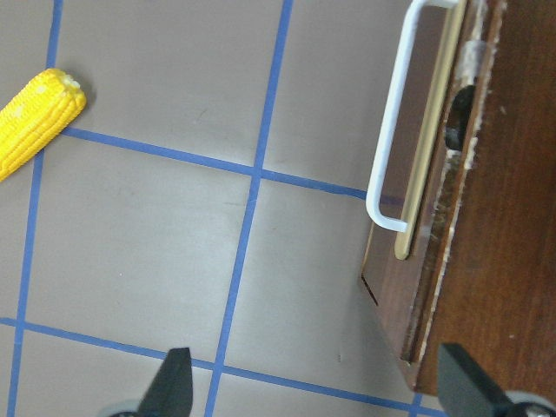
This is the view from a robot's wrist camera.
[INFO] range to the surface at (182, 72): 429 millimetres
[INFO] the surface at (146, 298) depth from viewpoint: 469 millimetres
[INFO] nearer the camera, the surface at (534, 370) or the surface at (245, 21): the surface at (534, 370)
